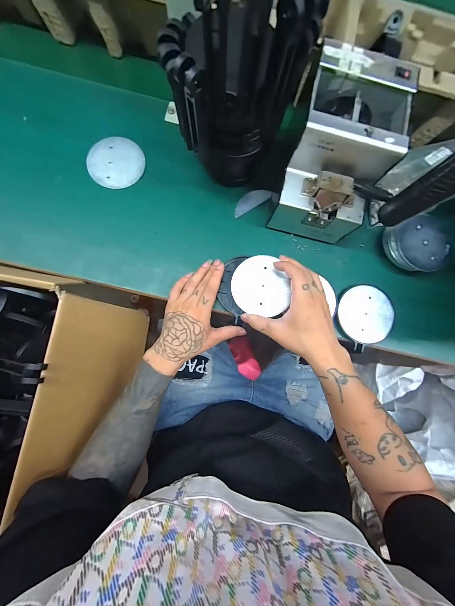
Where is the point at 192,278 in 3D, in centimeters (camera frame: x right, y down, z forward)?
(-5.5, -3.8, 36.1)

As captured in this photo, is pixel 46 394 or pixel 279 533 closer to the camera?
pixel 279 533

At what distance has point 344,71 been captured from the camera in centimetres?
27.0

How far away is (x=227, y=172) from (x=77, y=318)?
1.043 feet

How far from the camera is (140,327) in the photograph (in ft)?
1.433

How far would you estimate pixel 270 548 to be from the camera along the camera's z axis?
0.731 ft

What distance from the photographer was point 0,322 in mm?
381

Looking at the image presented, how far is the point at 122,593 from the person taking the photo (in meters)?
0.162

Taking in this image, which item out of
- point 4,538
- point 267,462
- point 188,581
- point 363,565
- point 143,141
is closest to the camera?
point 188,581

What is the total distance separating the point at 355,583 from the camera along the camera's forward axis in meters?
0.187

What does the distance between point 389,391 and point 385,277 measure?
11.90 inches

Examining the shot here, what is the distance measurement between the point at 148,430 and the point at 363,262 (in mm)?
446

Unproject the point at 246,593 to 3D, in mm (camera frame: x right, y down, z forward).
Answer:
(14, 217, 170)

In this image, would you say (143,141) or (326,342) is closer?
(326,342)

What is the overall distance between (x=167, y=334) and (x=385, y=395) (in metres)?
0.535

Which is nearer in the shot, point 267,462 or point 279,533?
point 279,533

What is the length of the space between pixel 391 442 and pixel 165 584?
286 mm

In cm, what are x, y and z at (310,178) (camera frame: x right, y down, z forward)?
(11.5, -17.4, 31.7)

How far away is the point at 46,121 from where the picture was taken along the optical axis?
389 mm

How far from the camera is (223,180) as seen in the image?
1.282ft

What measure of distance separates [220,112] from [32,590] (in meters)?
0.438

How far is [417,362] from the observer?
487 millimetres

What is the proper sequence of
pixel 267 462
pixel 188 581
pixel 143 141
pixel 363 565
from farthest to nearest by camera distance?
pixel 143 141 → pixel 267 462 → pixel 363 565 → pixel 188 581
